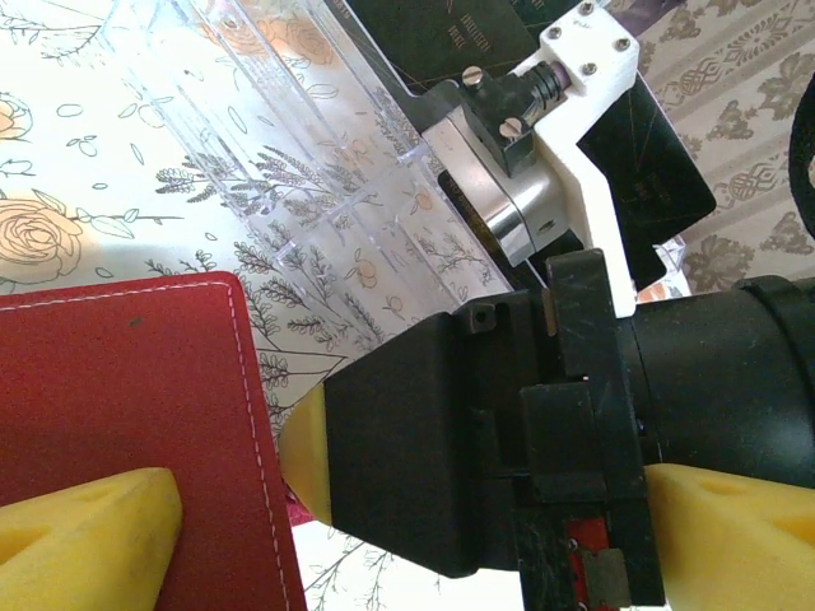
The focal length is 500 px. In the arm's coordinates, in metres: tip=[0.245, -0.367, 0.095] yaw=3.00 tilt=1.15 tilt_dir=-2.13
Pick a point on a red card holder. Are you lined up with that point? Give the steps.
Red card holder: at (125, 376)
Where the gripper would land if it went straight down: (314, 511)
Gap right in the image ≈ -0.048 m
Gap up in the image ≈ 0.022 m
Image right, in the arm's axes = (cos(yaw), sin(yaw)) = (cos(3.00), sin(3.00)) = (-0.990, 0.141)
Image up, in the arm's axes = (-sin(yaw), cos(yaw)) = (-0.141, -0.990)
Move = gap right × image right + gap up × image up = -0.048 × (-0.990, 0.141) + 0.022 × (-0.141, -0.990) = (0.044, -0.029) m
Target = tip + move = (0.245, -0.367) + (0.044, -0.029) = (0.289, -0.396) m
Length of the move = √(0.044² + (-0.029)²) = 0.053 m
Lined up (within 0.02 m)? 0.053 ≥ 0.02, so no
